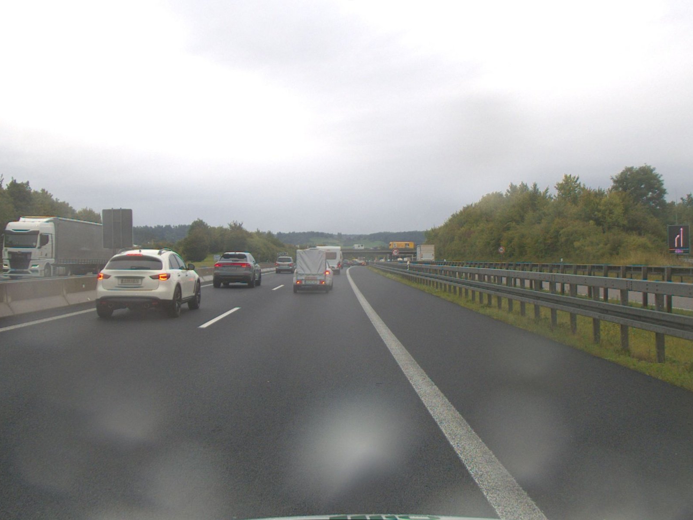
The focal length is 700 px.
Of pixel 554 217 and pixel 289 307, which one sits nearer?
pixel 289 307

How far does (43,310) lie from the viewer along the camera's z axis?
1844 centimetres

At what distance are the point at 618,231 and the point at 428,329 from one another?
5613 centimetres

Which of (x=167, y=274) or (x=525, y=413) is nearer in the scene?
(x=525, y=413)

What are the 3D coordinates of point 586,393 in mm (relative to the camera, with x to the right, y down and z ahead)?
(2769, 1472, 8080)

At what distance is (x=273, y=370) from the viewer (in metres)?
9.57

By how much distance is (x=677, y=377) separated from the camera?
363 inches

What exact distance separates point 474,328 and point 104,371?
8705 millimetres

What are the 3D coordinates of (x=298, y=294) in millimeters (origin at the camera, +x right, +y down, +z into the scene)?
(-2001, 1350, 29271)

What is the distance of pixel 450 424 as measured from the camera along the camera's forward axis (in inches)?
258

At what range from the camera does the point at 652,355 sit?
38.9 ft

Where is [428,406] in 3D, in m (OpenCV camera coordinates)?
(0.84, 1.42, 7.15)

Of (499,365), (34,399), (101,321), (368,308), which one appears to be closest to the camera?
(34,399)

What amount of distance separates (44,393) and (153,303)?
8.50m

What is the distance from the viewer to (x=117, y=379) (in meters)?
8.65

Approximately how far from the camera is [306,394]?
788 centimetres

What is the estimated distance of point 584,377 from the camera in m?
9.28

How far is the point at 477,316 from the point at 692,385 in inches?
382

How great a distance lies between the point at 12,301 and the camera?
1706 centimetres

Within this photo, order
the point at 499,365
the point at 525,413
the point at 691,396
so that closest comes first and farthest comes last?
1. the point at 525,413
2. the point at 691,396
3. the point at 499,365

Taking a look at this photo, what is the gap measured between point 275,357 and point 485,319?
28.5ft

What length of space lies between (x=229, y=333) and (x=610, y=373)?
7.58 meters

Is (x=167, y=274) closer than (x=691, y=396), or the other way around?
(x=691, y=396)
